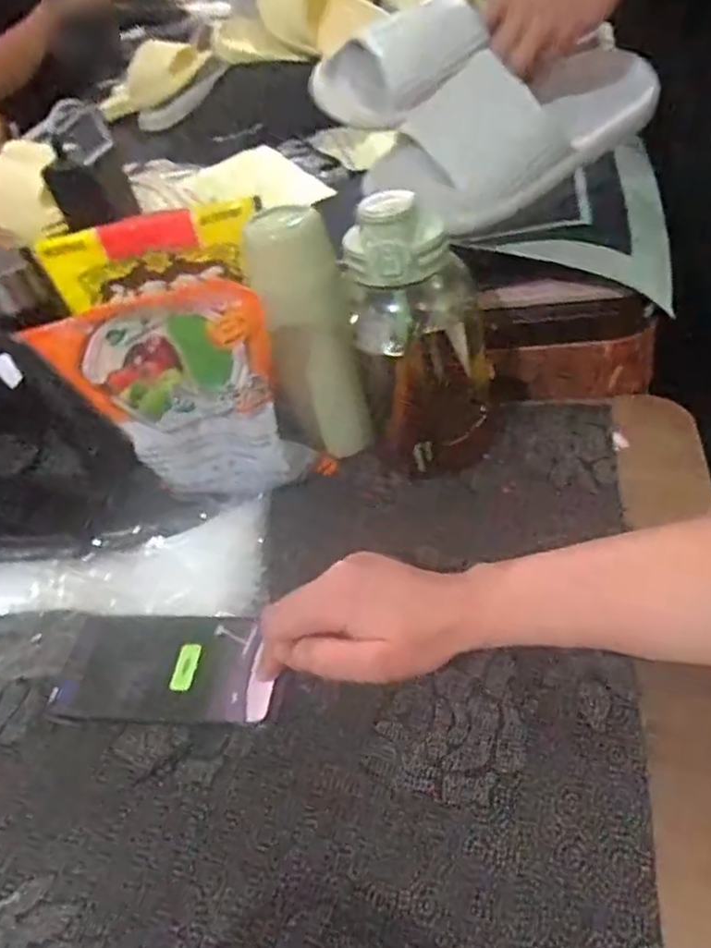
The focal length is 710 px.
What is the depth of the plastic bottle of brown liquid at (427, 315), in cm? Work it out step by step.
Edge pixels: (391, 189), (448, 472)
Physical span ~ 22.4 cm
Apparent span = sqrt((448 - 391)**2 + (472 - 189)**2) = 289 px
Depth = focal length * physical span / apparent span = 710 * 22.4 / 289 = 55.0 cm
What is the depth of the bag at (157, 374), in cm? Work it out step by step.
Edge pixels: (147, 292), (243, 496)
Physical span ~ 17.3 cm
Apparent span = sqrt((243 - 147)**2 + (496 - 292)**2) = 225 px
Depth = focal length * physical span / apparent span = 710 * 17.3 / 225 = 54.6 cm
